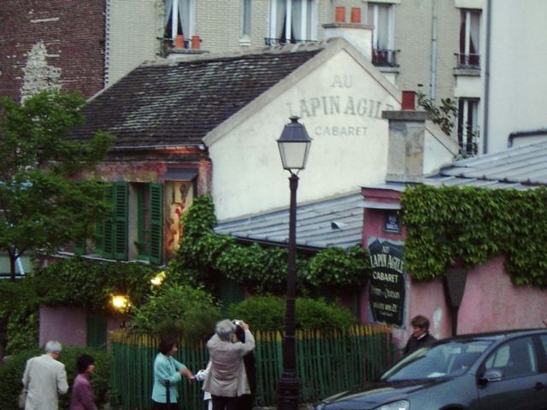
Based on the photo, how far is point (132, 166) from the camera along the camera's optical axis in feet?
82.3

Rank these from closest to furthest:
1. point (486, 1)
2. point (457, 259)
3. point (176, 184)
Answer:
point (457, 259) < point (176, 184) < point (486, 1)

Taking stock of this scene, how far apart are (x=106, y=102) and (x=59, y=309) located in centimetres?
482

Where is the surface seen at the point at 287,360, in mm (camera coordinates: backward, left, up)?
(-16531, -188, -2074)

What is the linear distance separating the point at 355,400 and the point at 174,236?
36.2 ft

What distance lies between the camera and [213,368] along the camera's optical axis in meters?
15.7

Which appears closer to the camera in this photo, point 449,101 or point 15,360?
point 15,360

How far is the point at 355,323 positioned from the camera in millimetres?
18719

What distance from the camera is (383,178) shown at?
25.8m

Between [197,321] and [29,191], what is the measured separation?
15.3 ft

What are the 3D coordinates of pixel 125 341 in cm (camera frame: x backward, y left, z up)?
(-1916, 228, -210)

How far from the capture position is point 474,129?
128 ft

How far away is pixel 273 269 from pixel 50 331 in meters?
8.30

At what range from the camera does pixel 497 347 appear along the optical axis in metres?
13.7

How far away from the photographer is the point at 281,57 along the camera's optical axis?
83.9 feet

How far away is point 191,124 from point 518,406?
1220 centimetres

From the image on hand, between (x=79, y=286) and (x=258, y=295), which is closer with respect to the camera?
(x=258, y=295)

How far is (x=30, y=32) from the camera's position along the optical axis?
116ft

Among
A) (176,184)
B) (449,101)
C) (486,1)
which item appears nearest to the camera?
(176,184)

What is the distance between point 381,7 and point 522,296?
20205 millimetres

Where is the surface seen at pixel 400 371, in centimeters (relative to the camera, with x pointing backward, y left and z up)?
(-1438, -147, -192)

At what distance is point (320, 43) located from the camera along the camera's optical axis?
82.1ft

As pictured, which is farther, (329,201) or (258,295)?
(329,201)
